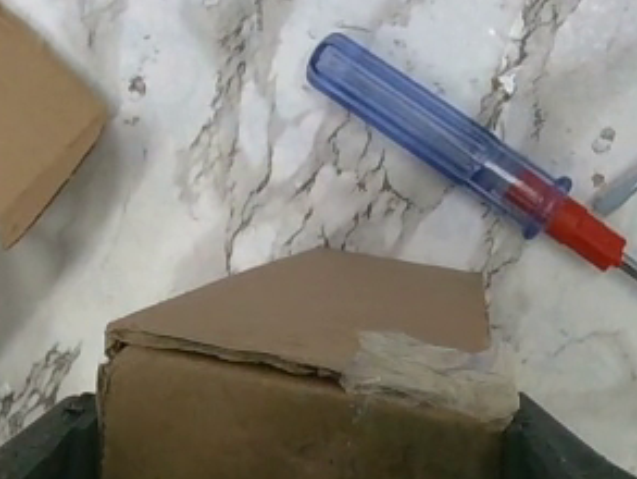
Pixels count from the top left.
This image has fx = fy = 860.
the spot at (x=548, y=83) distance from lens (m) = 0.289
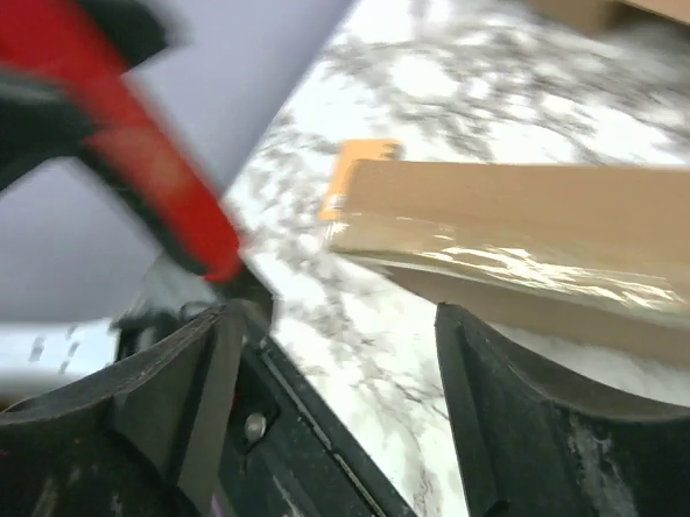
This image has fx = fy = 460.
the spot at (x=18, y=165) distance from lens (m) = 0.125
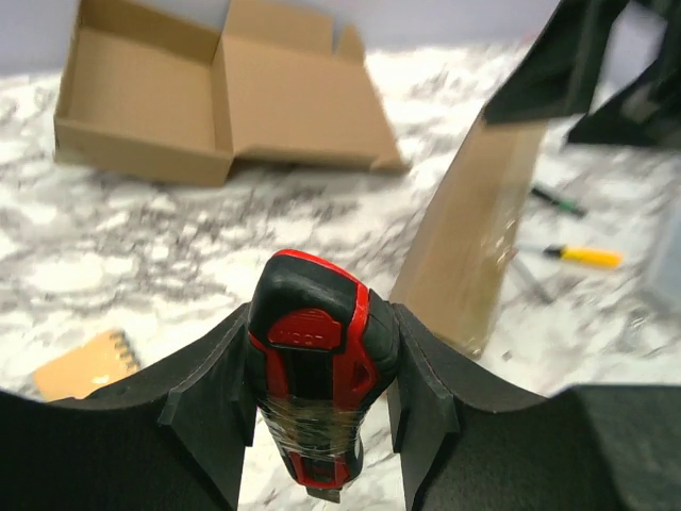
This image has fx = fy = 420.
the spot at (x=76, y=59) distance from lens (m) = 0.517
